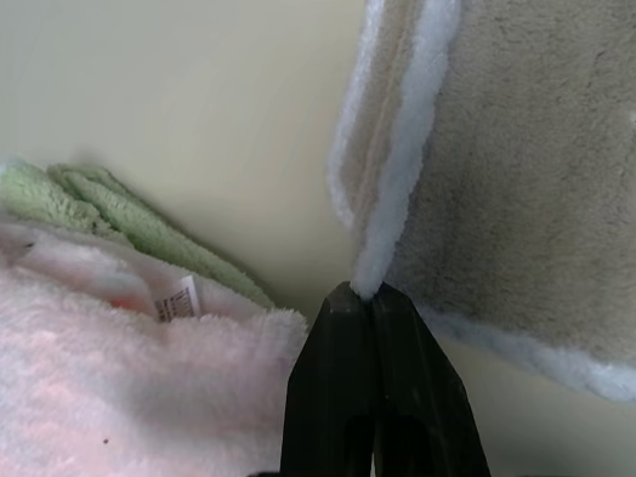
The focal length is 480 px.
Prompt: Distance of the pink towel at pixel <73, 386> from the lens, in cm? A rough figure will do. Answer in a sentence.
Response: The pink towel at pixel <73, 386> sits about 11 cm away.

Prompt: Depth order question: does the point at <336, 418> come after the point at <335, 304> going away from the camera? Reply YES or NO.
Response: NO.

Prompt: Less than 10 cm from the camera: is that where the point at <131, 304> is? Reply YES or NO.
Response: NO.

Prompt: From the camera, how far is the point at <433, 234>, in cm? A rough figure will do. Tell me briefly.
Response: 14 cm or so.

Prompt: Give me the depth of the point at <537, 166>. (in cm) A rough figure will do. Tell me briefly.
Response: Around 12 cm.

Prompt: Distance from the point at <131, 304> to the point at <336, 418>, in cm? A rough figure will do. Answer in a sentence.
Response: That's roughly 9 cm.

